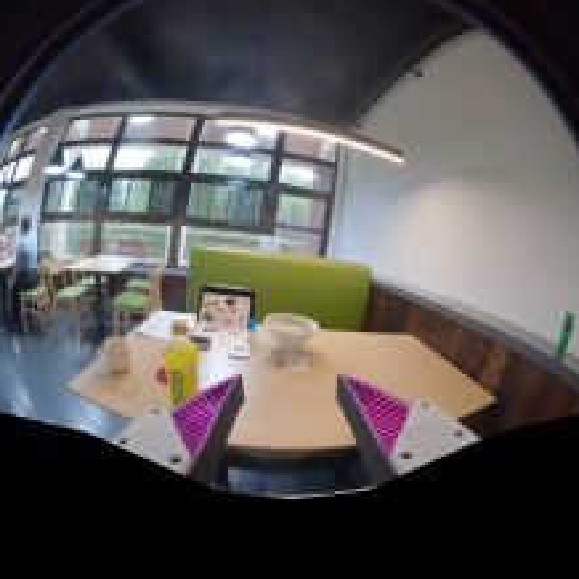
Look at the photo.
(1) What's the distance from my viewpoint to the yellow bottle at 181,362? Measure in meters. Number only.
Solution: 0.362
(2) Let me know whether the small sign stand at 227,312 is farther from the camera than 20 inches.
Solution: yes
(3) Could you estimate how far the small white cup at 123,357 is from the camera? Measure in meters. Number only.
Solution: 0.475
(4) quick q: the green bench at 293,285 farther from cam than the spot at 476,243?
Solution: yes
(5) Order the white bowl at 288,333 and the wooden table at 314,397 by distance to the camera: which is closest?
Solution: wooden table
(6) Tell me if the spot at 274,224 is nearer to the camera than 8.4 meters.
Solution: yes
